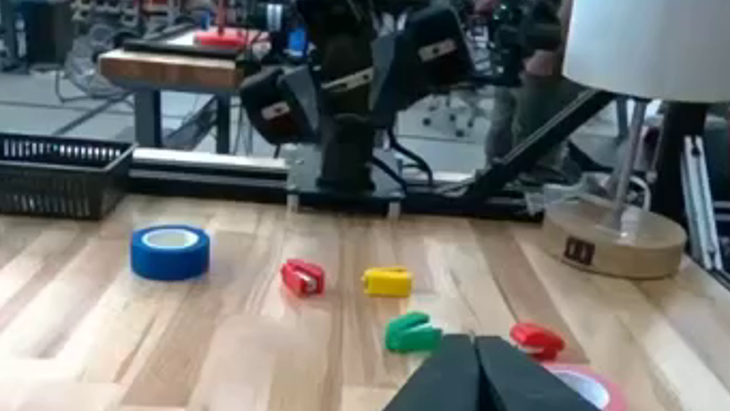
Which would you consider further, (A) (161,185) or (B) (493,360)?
(A) (161,185)

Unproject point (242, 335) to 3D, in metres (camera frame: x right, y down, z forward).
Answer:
(-0.085, 0.092, 0.489)

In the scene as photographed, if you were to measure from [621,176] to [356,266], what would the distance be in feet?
0.863

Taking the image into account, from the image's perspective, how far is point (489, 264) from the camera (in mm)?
637

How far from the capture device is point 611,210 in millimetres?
654

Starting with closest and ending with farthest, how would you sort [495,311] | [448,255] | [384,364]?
[384,364] → [495,311] → [448,255]

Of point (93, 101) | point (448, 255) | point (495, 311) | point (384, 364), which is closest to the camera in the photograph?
point (384, 364)

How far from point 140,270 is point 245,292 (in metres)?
0.088

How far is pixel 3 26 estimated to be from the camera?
13.776 ft

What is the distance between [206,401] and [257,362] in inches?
2.12

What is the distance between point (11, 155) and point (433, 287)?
445 millimetres

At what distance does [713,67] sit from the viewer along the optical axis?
0.561m

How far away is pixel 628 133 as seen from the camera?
2.059 ft

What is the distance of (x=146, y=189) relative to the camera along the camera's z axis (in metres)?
0.756

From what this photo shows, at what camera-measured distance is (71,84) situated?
4.232 metres

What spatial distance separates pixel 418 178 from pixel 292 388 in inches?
16.13

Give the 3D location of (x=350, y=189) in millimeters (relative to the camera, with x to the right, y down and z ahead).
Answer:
(-15, -16, 743)

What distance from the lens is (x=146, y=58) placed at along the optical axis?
1247 mm

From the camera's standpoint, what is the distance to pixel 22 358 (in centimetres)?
43.9

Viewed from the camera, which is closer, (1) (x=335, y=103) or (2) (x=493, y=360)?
(2) (x=493, y=360)

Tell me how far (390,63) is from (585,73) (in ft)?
0.573

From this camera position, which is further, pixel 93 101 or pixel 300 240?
pixel 93 101

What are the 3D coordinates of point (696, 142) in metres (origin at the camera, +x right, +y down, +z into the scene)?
(0.323, -0.061, 0.659)
